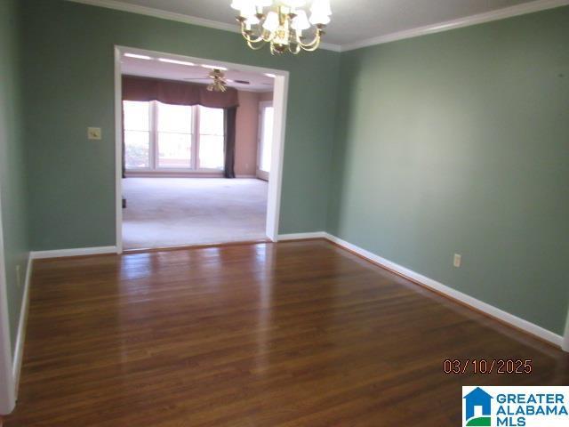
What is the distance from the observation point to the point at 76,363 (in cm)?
242

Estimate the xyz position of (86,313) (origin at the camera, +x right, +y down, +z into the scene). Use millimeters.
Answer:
(-1443, 730, 3039)

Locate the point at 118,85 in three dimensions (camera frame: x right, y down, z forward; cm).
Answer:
(-162, -125, 408)

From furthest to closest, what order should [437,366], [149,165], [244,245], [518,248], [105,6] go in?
1. [149,165]
2. [244,245]
3. [105,6]
4. [518,248]
5. [437,366]

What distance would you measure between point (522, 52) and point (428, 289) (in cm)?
215

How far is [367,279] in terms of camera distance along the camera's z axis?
4121mm

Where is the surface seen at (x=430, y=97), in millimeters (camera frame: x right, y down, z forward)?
(1379, -1094, 3928)

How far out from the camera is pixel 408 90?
4.16 meters

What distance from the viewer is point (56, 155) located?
13.0 ft

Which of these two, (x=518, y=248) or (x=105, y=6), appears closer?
(x=518, y=248)

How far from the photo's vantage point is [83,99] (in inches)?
156

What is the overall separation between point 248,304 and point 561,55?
115 inches

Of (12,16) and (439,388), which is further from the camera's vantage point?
(12,16)

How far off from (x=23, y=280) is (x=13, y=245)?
62 centimetres

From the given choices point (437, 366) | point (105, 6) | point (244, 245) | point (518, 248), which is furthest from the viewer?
point (244, 245)

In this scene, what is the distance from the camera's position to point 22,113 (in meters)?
3.54

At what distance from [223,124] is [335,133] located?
6596 millimetres

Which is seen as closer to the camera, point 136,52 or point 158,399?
point 158,399

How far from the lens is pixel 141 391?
2.21 m

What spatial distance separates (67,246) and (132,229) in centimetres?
121

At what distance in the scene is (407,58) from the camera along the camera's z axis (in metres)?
4.15

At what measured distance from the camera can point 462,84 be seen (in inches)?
142

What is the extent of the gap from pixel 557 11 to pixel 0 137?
11.8 ft
